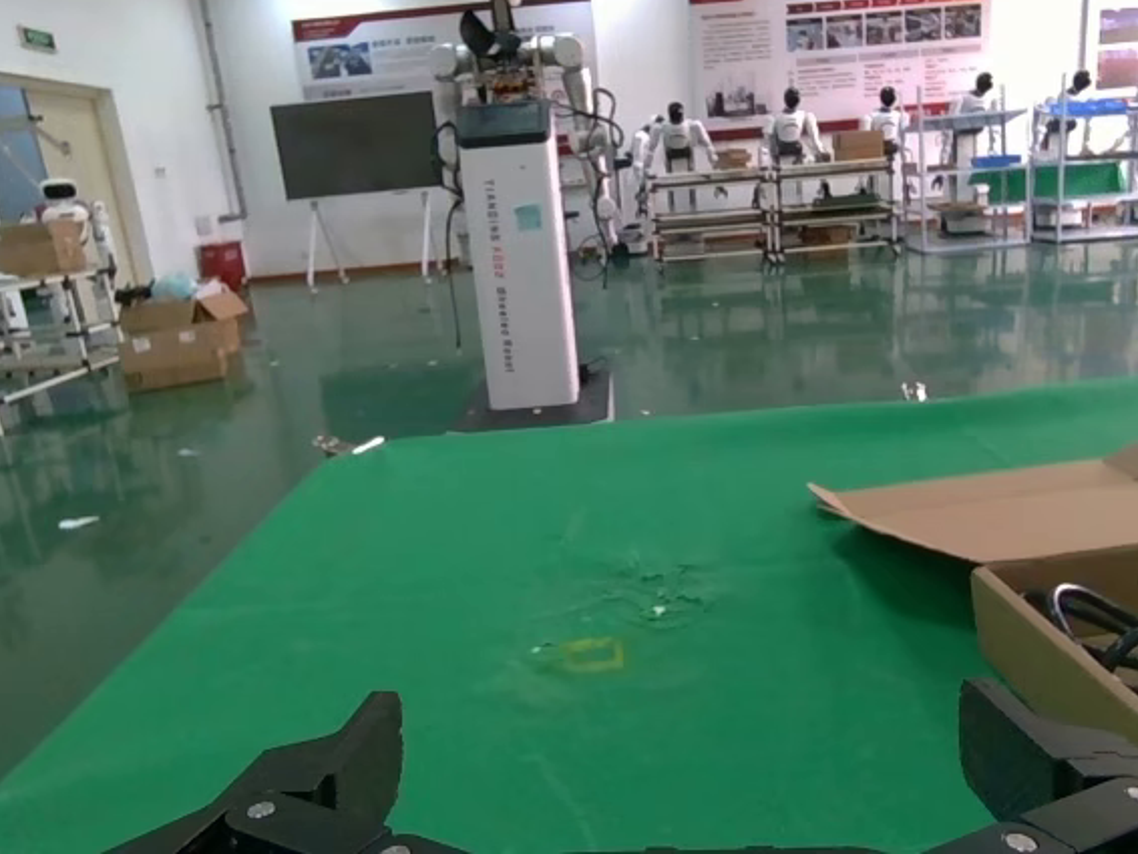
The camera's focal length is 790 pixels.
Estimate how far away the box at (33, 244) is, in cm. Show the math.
Actual size ≈ 28.5 cm
Edge pixels: (32, 223), (35, 275)
Size in the image = √((35 − 32)² + (275 − 223)²) = 52 px
Distance = focal length × actual size ÷ size in the image = 790 × 28.5 ÷ 52 = 433.0 cm
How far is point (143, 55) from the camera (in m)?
6.06
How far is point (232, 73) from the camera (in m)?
6.64
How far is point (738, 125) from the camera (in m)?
6.55
